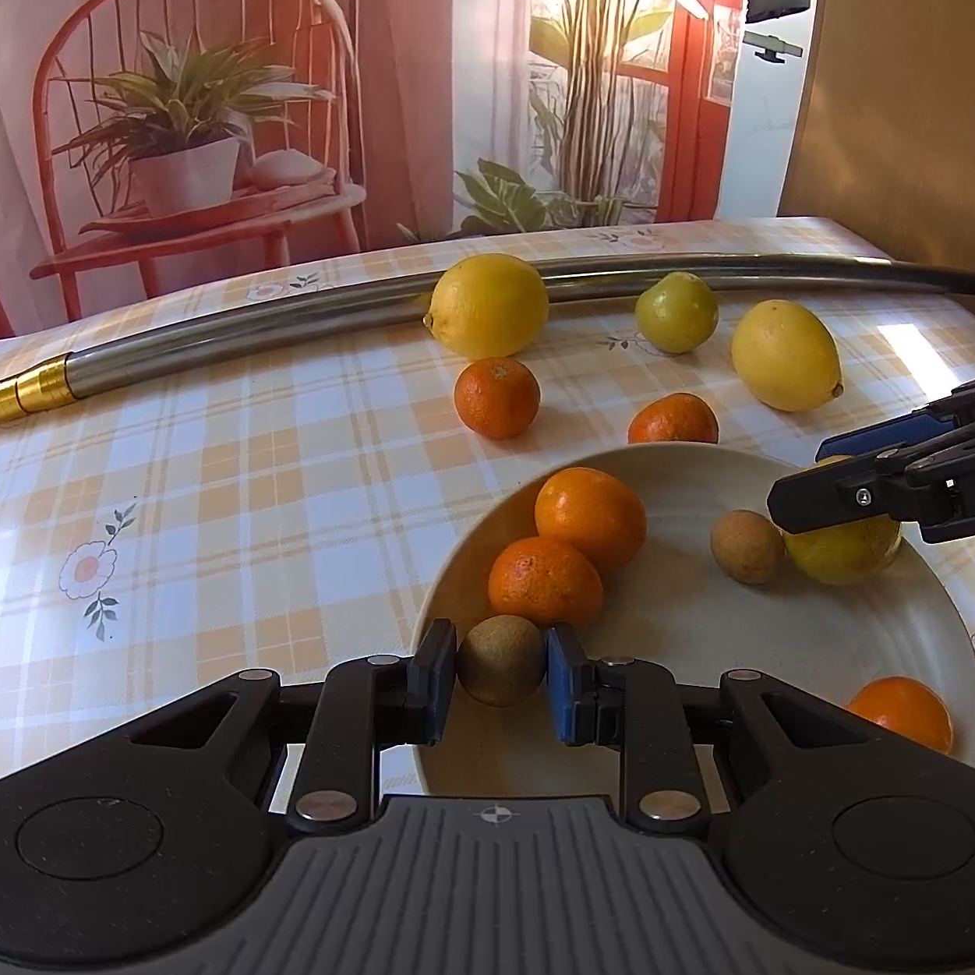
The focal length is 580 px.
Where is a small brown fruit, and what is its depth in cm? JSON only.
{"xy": [501, 661], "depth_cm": 13.7}
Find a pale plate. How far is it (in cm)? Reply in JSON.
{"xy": [922, 593], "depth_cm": 17.8}
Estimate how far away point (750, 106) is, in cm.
85.7
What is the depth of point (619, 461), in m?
0.22
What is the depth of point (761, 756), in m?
0.07
